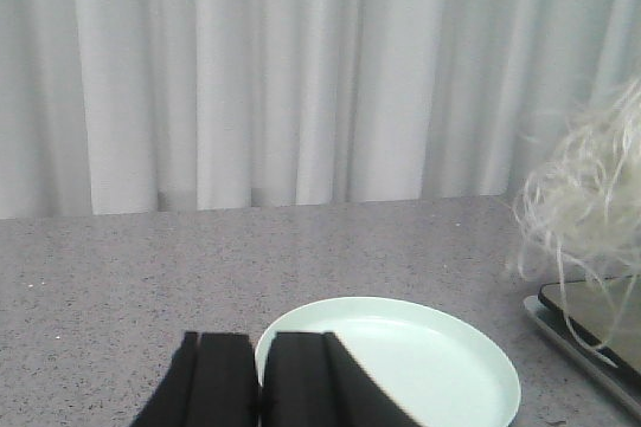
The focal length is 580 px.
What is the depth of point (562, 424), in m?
0.40
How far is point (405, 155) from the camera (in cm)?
78.1
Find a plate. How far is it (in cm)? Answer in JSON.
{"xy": [447, 375], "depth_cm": 44.6}
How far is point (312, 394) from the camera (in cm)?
9.6
